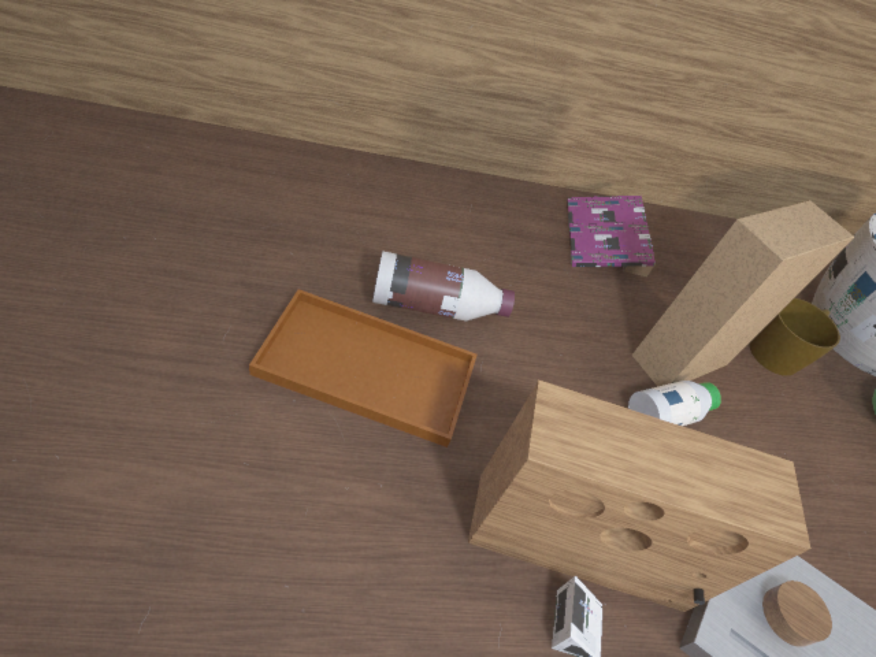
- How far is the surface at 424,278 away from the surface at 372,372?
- 11cm
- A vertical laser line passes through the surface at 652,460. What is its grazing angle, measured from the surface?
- 90°
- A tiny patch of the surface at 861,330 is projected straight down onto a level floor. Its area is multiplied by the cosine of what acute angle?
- 79°
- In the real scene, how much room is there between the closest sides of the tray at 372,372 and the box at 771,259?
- 20cm
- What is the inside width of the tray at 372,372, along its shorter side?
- 10cm
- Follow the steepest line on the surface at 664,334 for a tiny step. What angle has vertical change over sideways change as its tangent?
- 90°
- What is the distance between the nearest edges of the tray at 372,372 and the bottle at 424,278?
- 2cm
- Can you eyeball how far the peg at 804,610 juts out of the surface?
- 2cm
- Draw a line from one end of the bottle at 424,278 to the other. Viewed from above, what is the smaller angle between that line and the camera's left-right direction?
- 4°
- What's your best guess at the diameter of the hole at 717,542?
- 4cm
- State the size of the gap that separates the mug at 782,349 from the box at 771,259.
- 4cm
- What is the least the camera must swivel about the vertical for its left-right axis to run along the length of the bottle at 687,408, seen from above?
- 21°
